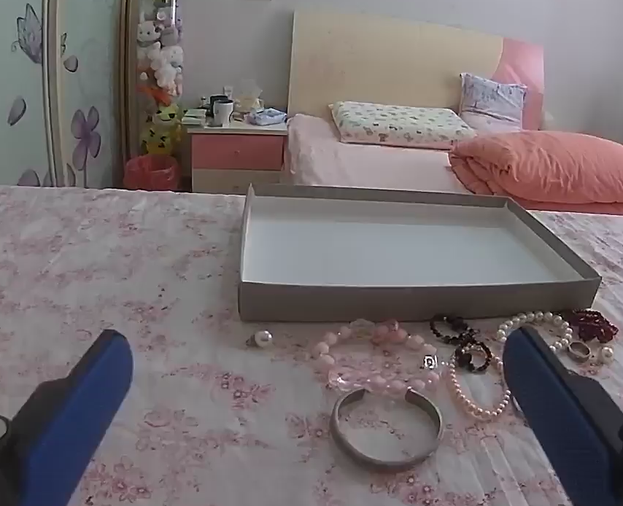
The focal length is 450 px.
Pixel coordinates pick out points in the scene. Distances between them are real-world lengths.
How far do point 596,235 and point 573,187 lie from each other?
857 millimetres

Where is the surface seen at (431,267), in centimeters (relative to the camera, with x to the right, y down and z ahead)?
(11.7, 1.6, 43.0)

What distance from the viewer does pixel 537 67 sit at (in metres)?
2.265

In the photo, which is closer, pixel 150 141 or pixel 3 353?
pixel 3 353

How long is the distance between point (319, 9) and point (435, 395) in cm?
227.1

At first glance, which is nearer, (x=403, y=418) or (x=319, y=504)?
(x=319, y=504)

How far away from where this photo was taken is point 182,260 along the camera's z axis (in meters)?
0.410

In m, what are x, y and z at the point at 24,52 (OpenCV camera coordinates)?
(-0.939, -0.622, 1.125)

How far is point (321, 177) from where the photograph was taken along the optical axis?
5.065 feet

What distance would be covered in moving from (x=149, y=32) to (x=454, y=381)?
2.146m

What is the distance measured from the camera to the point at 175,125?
6.825 feet

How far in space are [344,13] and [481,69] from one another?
0.837 meters

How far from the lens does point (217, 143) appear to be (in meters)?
2.038

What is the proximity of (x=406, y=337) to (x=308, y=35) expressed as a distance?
7.001 ft

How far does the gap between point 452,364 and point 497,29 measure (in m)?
2.547

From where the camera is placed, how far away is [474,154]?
5.124 ft

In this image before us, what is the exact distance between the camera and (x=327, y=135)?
1.984m

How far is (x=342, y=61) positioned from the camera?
2184 mm

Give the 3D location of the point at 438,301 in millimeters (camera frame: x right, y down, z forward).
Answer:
(100, 39, 345)

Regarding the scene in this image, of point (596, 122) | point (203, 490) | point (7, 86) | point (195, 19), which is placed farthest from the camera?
point (596, 122)

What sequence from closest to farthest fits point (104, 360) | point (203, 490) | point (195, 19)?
1. point (104, 360)
2. point (203, 490)
3. point (195, 19)

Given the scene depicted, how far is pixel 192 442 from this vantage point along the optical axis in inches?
9.26

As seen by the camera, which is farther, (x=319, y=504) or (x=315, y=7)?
(x=315, y=7)
